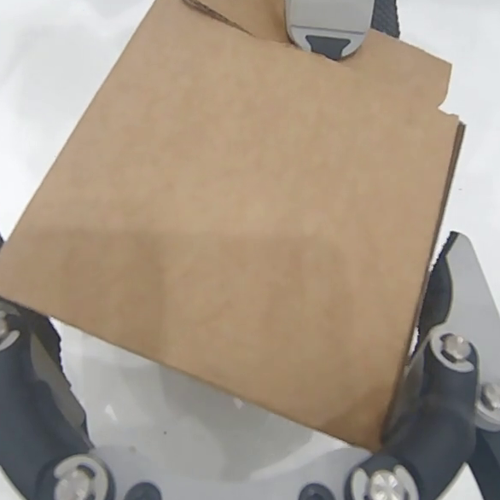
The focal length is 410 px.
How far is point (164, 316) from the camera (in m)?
0.085
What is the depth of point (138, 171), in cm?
8.9
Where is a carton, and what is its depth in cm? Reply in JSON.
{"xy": [235, 217], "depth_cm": 9.0}
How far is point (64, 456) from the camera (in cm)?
6.4
